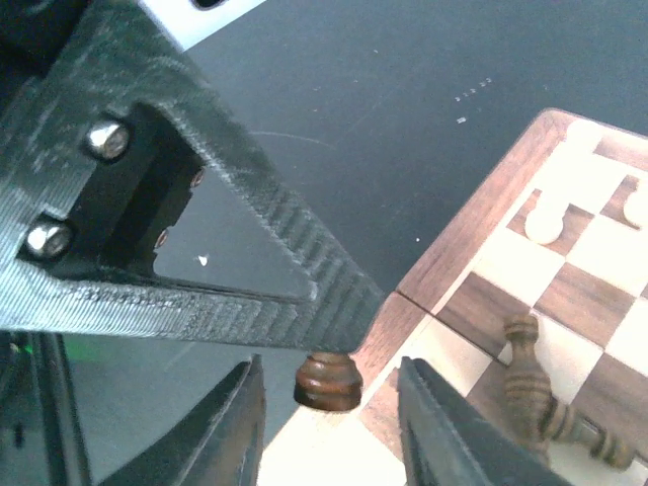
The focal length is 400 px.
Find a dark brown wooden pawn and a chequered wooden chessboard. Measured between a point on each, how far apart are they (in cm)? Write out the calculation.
Dark brown wooden pawn: at (329, 379), depth ~ 8.5 cm
Chequered wooden chessboard: at (482, 273), depth ~ 18.9 cm
Gap in the image plane ~ 7.7 cm
Depth gap = 18.9 - 8.5 = 10.4 cm
Straight-line distance = sqrt(gap in the image plane**2 + depth gap**2) = sqrt(7.7**2 + 10.4**2) = 12.9 cm
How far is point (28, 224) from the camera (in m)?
0.07
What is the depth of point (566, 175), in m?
0.20
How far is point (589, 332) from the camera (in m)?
0.17
